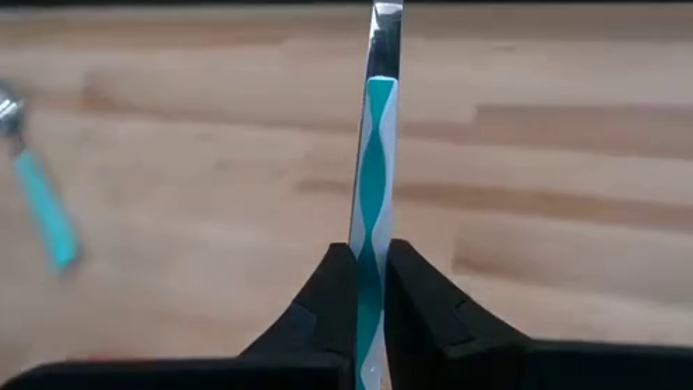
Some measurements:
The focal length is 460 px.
1. Can you see whether the teal-and-white-handled utensil near (375, 139) or the surface at (427, 73) is farther from the camera?
The surface at (427, 73).
2. Between the surface at (427, 73) and the teal-and-white-handled utensil near (375, 139), what's the distance?
23.5 cm.
3. What's the distance to the surface at (18, 359) from the camera position?
38.4 cm.
4. Report the depth value at the surface at (114, 187).
37.2 cm.
5. How far apart, point to point, are the surface at (114, 187) and the surface at (18, 359)?
17.7 cm.
6. From this vantage point, how far off is the surface at (658, 216)?
28.5 cm.
